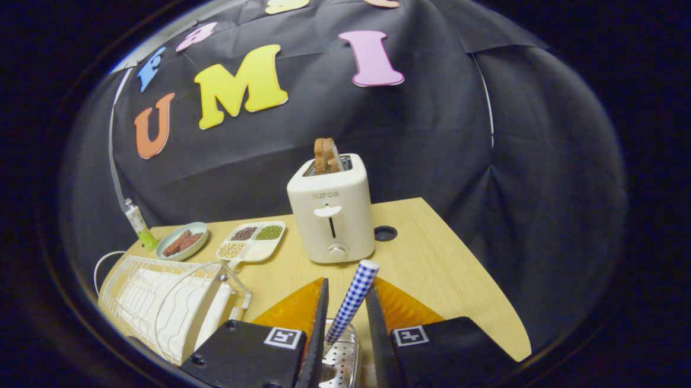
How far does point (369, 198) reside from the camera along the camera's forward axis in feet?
0.899

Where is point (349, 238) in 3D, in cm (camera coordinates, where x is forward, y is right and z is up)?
(26.9, 0.6, -7.3)

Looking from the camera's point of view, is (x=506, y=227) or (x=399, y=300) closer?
(x=399, y=300)

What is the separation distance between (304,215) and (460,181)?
562 millimetres

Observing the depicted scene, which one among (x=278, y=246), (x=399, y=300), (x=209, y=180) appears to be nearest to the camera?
(x=399, y=300)

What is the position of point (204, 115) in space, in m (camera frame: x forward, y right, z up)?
(0.476, -0.495, 0.327)

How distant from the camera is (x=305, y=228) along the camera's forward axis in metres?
0.270

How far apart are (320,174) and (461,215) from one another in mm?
582

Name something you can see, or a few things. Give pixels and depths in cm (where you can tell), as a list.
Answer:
- white toaster (332, 209): 24.5 cm
- white wire dish rack (163, 304)
- spoon (352, 301): 10.7 cm
- orange mat (403, 309): 8.6 cm
- green-capped tube (139, 223)
- pale green plate (182, 241)

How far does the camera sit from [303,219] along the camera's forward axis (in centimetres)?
26.3

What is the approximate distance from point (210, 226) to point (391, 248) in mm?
568

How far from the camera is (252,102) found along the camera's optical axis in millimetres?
484

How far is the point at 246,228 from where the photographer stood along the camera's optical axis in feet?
1.474

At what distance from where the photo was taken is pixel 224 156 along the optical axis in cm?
53.1

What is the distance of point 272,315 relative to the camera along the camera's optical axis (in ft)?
0.264

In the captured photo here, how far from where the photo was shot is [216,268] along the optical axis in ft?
0.685

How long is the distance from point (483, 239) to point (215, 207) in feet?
3.541

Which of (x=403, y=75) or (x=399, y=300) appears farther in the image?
(x=403, y=75)
